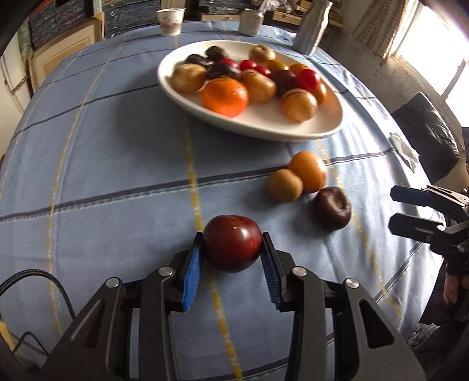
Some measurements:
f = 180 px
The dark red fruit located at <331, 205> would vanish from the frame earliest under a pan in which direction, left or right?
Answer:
left
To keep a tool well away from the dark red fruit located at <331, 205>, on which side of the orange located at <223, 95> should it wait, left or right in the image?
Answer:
left
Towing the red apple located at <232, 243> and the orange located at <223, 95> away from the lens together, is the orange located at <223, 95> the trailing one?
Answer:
no
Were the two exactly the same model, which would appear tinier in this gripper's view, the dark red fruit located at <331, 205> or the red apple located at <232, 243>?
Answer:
the dark red fruit
